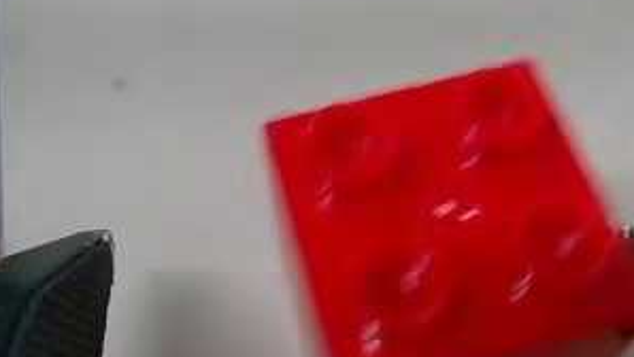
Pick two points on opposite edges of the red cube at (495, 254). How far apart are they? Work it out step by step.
Physical size ~ 3.0 cm
Opposite edges: (311, 299), (613, 226)
Size in pixels = sqrt((613 - 311)**2 + (299 - 226)**2) = 311 px
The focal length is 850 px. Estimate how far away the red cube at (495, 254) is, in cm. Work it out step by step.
Depth = focal length * physical size / size in pixels = 850 * 3.0 / 311 = 8.2 cm
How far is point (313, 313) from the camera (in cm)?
8.4
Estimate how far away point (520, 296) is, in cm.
7.9
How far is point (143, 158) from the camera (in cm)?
12.6
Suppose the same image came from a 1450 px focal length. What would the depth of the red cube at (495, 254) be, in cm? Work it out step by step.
Depth = focal length * physical size / size in pixels = 1450 * 3.0 / 311 = 14.0 cm
